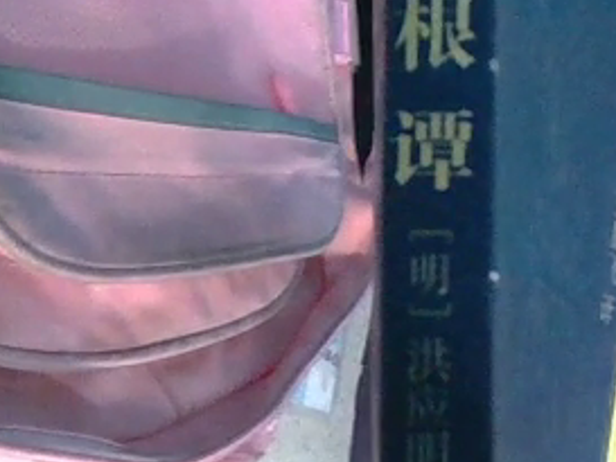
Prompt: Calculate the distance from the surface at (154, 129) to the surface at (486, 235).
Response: 24.3 centimeters.

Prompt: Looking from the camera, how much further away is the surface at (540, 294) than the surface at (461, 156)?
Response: 5.0 centimeters.

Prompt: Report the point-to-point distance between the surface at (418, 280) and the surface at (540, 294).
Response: 5.6 centimeters.

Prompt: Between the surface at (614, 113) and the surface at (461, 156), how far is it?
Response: 6.8 centimeters.

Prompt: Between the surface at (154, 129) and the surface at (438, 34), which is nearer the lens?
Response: The surface at (438, 34).

